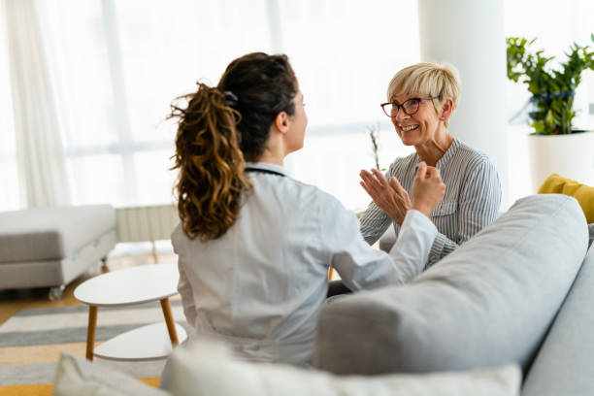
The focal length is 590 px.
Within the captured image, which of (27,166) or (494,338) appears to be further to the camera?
(27,166)

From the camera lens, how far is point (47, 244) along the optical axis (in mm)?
4062

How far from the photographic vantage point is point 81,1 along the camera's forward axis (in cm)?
519

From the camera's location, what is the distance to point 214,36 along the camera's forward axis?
202 inches

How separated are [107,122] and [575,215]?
4678 mm

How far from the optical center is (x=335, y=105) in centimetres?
518

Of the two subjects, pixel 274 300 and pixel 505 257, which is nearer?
pixel 505 257

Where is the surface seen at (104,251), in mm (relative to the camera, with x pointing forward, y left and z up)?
(4910, 1599, -447)

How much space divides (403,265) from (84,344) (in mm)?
2437

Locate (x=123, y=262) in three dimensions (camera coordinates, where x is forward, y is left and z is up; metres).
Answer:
(5.21, 1.52, -0.57)

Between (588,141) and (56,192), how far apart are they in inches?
178

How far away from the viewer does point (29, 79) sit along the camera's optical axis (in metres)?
5.20

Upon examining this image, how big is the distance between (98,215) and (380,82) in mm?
2607

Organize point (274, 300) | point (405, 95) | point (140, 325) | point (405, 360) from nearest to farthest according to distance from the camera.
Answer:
point (405, 360)
point (274, 300)
point (405, 95)
point (140, 325)

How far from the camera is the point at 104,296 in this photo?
2.67 m

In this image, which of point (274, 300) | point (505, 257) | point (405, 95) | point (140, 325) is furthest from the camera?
point (140, 325)

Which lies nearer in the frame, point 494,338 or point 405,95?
point 494,338

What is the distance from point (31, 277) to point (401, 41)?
3.43 m

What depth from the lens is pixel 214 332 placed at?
134cm

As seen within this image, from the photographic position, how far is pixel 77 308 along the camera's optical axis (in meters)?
3.99

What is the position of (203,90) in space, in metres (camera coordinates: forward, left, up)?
(1.33, 0.21, 0.24)

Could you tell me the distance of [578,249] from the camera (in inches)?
51.6

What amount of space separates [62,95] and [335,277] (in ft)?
9.62
